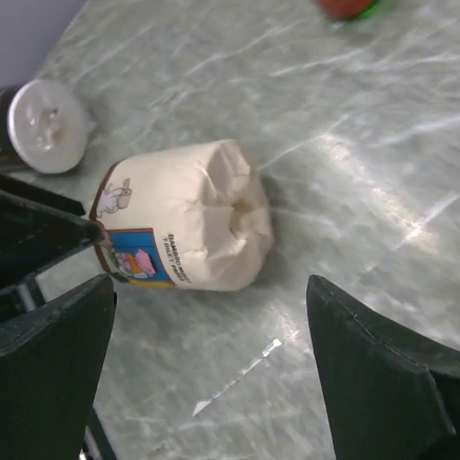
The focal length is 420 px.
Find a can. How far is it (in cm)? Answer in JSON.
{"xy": [32, 125], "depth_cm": 43.0}
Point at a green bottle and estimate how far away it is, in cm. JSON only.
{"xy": [345, 1], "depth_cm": 33.1}
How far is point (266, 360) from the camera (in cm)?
35.0
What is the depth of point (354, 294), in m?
0.32
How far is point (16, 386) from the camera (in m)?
0.08
